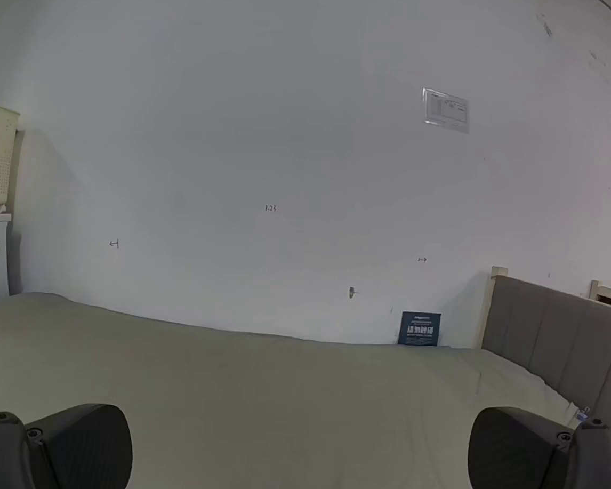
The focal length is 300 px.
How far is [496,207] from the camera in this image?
1.129 m

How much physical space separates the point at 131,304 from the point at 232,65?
1.055 metres

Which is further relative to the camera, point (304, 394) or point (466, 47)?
point (466, 47)

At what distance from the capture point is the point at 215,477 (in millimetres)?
362

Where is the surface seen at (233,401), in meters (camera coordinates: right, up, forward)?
(-0.158, -0.344, 0.594)

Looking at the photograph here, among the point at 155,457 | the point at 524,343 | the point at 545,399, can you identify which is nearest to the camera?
the point at 155,457

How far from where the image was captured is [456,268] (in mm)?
1136

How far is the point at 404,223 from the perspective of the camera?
44.17 inches

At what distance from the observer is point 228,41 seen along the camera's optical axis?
106.3cm

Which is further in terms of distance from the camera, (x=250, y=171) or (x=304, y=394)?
(x=250, y=171)

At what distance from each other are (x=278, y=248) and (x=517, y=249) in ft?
3.419

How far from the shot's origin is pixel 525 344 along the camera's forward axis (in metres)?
0.797

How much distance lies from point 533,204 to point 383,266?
80.4 cm

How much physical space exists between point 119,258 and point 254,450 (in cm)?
98.7

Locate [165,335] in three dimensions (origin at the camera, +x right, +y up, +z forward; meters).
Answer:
(-0.470, -0.300, 0.911)

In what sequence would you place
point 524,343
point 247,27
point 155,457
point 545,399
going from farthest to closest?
point 247,27 > point 524,343 > point 545,399 > point 155,457

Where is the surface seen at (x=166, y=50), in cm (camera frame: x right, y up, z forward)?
(-59.7, 84.6, 105.2)

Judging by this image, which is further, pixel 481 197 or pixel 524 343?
pixel 481 197

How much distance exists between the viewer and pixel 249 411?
56.9cm

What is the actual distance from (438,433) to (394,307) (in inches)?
25.28

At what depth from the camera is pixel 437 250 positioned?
1.131 metres

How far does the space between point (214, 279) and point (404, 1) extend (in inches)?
58.55

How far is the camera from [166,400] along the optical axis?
54.8 cm
